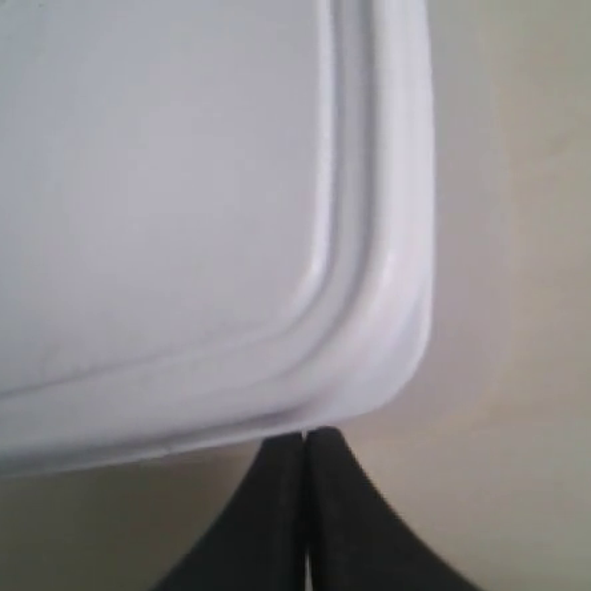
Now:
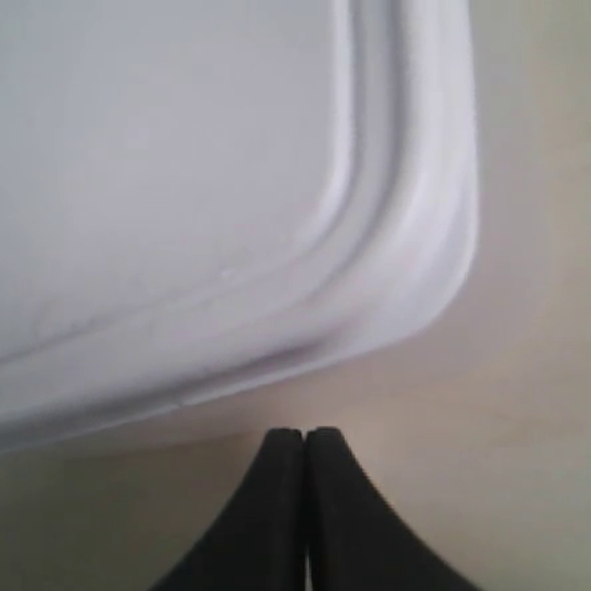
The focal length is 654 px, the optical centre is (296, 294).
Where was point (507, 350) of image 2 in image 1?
[483, 339]
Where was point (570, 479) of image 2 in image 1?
[539, 451]
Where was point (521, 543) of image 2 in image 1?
[497, 510]
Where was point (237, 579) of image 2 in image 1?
on the gripper
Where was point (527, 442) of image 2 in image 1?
[501, 420]
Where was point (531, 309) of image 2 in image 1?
[503, 302]
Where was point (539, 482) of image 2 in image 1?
[512, 455]
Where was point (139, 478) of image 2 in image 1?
[145, 471]
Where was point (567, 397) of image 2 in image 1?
[535, 378]
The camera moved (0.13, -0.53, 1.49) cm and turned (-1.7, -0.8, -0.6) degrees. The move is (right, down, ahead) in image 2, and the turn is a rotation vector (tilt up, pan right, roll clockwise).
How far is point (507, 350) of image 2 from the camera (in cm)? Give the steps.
In image 1: (483, 339)
Lens distortion: small
With the camera's turn undone = (483, 339) rotated by (1.7, 0.8, 0.6) degrees = (492, 322)
Disparity in y = 322 - 350 = -28 px
Pixels from centre = 322 - 294 = 28 px
Depth = (focal length * move down - pixels from centre * move ahead) / disparity = (654 * (-0.53) - 28 * 1.49) / (-28) = (-346.62 - 41.72) / (-28) = -388.34 / (-28) = 13.9 cm
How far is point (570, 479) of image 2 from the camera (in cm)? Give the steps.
In image 1: (539, 451)
Lens distortion: small
With the camera's turn undone = (539, 451) rotated by (1.7, 0.8, 0.6) degrees = (546, 434)
Disparity in y = 434 - 479 = -45 px
Pixels from centre = 434 - 294 = 140 px
Depth = (focal length * move down - pixels from centre * move ahead) / disparity = (654 * (-0.53) - 140 * 1.49) / (-45) = (-346.62 - 208.6) / (-45) = -555.22 / (-45) = 12.3 cm
